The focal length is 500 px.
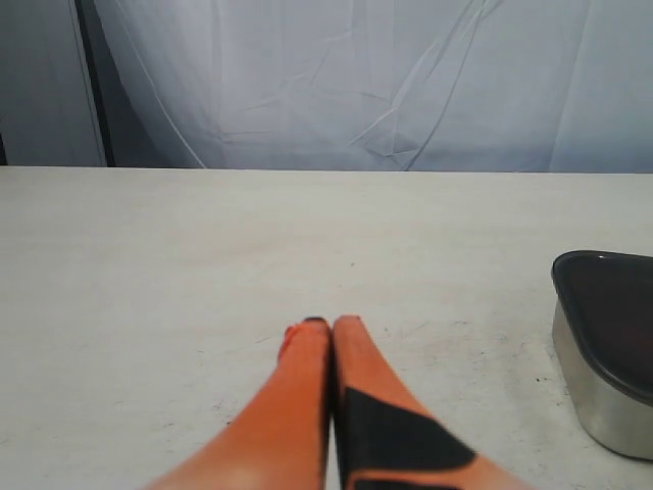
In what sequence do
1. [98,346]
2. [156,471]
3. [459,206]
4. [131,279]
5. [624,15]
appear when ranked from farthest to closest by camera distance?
1. [624,15]
2. [459,206]
3. [131,279]
4. [98,346]
5. [156,471]

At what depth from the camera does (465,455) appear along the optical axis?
0.065 metres

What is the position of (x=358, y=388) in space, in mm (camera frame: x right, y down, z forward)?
(6, 28, 84)

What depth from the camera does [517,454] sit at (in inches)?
12.65

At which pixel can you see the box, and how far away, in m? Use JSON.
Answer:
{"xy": [607, 408], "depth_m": 0.314}

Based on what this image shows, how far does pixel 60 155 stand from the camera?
0.809 metres

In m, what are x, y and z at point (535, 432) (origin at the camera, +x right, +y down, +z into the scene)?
(0.139, 0.139, 0.336)

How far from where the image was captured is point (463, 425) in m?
0.339

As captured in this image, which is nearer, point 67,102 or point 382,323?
point 382,323

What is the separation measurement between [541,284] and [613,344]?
0.552 ft

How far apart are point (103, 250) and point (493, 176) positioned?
0.510 meters

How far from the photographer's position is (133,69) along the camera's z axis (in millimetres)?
733

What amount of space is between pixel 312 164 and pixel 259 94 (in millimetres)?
131

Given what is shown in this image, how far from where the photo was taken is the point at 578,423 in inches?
13.58

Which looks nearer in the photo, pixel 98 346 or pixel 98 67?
pixel 98 346

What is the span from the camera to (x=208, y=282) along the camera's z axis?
467mm

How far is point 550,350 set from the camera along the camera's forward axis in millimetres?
406

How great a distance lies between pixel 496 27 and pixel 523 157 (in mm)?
204
